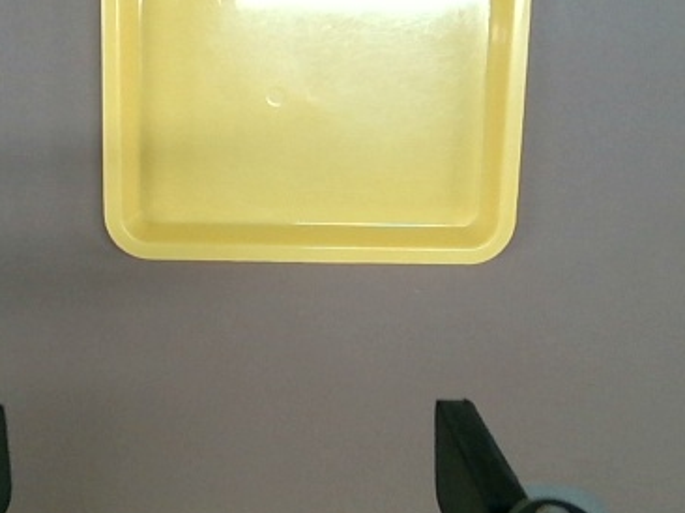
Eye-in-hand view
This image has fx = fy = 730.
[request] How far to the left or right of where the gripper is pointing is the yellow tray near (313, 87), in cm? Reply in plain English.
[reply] The side-to-side move that centers the gripper on the yellow tray near (313, 87) is 5.0cm to the right.
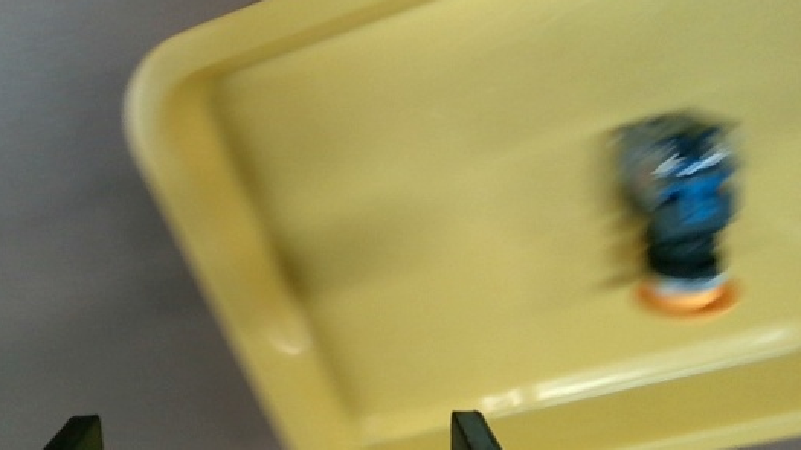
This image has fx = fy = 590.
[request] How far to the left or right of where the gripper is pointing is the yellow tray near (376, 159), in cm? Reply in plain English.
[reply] The side-to-side move that centers the gripper on the yellow tray near (376, 159) is 3.8cm to the right.
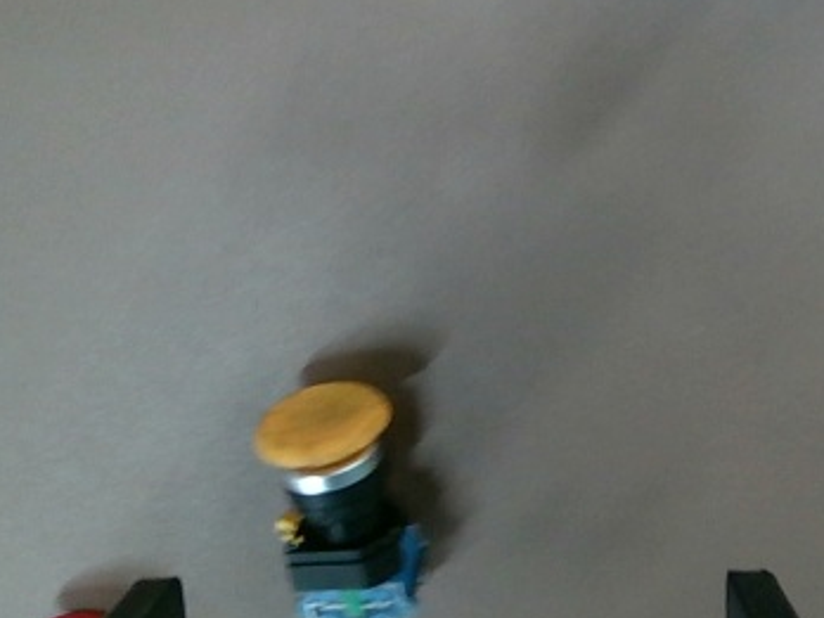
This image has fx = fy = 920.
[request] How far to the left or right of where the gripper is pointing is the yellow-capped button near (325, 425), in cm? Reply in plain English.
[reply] The side-to-side move that centers the gripper on the yellow-capped button near (325, 425) is 4.2cm to the left.
